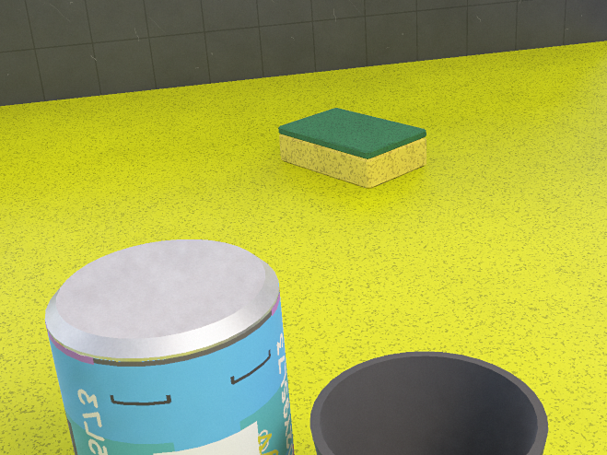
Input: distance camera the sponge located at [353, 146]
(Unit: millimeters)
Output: 624 millimetres from the camera.
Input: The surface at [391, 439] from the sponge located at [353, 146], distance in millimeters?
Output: My estimate is 357 millimetres.
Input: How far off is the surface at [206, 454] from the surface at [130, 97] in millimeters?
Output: I'd say 704 millimetres.
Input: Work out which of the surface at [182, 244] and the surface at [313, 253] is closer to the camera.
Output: The surface at [182, 244], it seems.
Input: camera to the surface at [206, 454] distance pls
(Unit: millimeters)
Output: Roughly 256 millimetres from the viewpoint.
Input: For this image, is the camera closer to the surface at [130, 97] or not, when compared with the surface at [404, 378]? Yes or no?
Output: No.
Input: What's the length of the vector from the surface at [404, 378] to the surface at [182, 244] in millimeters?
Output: About 89 millimetres.
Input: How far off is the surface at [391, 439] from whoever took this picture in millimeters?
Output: It's roughly 293 millimetres from the lens.
